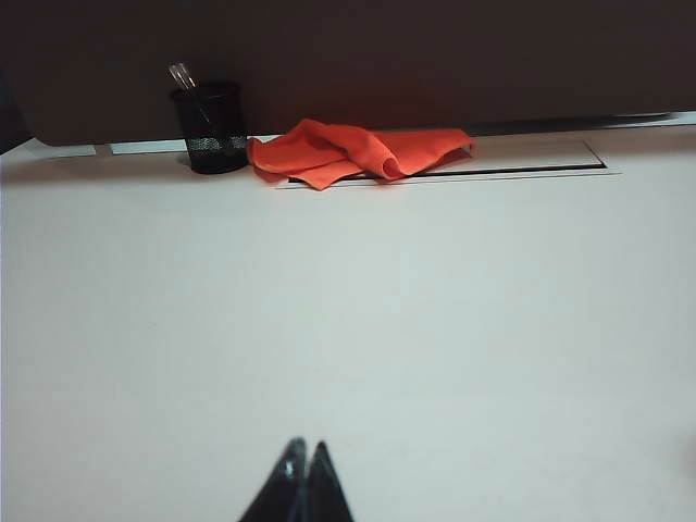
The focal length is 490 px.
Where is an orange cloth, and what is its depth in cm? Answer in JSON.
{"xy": [353, 150], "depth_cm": 61.7}
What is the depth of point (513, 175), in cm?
56.9
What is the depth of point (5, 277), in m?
0.467
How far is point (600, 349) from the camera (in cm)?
32.1
